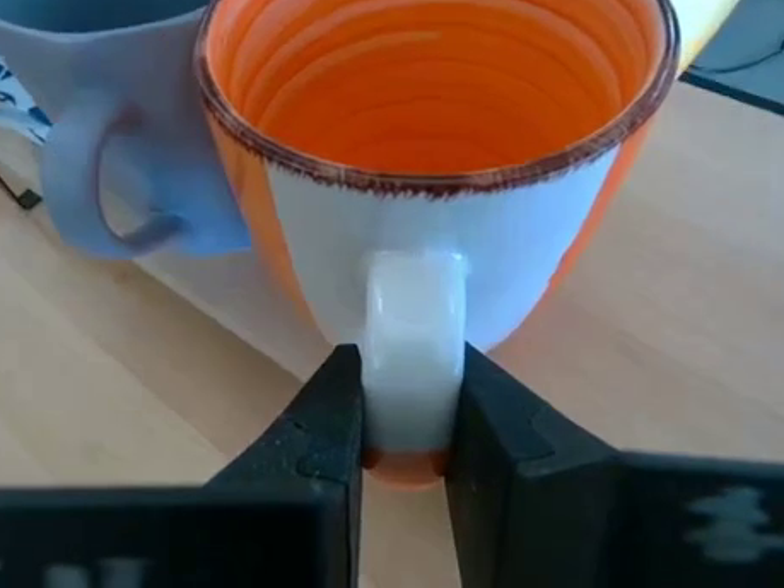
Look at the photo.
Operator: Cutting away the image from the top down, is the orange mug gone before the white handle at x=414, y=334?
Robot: yes
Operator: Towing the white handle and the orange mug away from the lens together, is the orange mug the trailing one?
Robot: no
